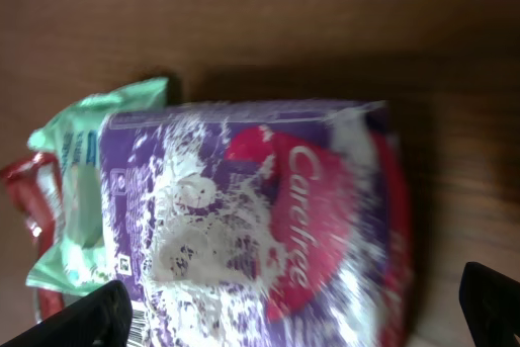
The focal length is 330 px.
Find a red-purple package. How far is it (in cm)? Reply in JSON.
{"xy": [255, 213], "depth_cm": 9.8}
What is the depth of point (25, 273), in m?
0.279
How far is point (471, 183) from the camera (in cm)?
12.2
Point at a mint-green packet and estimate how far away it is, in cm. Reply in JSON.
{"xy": [69, 271], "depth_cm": 17.4}
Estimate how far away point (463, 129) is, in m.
0.121
